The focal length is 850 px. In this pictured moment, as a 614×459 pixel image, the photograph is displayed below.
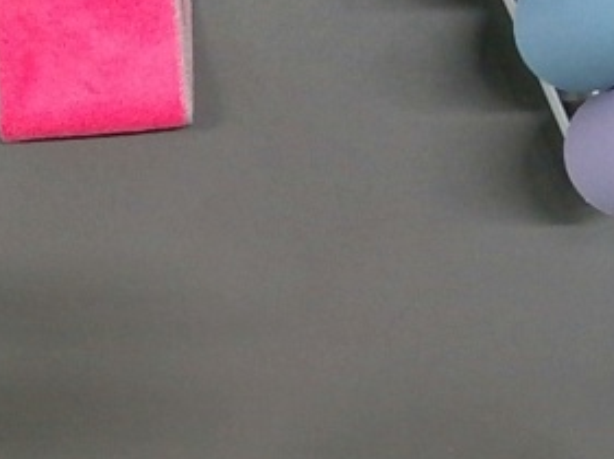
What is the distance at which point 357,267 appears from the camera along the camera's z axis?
571mm

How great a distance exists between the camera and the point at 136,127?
0.523m

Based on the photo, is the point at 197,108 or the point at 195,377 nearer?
the point at 197,108

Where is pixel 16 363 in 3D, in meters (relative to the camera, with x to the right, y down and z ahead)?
(-0.198, 0.092, 0.553)

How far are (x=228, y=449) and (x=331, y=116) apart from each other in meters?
0.238

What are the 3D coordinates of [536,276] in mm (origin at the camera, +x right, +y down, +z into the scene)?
(149, 32, 589)

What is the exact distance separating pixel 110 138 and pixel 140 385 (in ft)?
0.556

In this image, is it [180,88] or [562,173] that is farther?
[562,173]

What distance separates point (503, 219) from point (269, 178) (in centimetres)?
15.5

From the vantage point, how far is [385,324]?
582mm

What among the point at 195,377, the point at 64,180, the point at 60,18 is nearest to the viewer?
the point at 60,18

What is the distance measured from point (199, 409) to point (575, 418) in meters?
0.259

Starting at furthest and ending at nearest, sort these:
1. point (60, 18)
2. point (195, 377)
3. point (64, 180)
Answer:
point (195, 377) → point (64, 180) → point (60, 18)

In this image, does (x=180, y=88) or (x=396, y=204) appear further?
(x=396, y=204)

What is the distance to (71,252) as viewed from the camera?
54.3 cm

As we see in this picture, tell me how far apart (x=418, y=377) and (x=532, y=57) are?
0.226m

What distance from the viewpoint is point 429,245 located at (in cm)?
57.5

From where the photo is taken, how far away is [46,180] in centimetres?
53.1

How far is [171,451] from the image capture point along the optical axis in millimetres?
580

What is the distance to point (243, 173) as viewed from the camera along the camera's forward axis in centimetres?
54.8

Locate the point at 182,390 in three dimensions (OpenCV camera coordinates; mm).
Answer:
(-86, 110, 572)

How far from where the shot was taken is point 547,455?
0.616 metres

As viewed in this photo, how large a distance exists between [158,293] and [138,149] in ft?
0.318
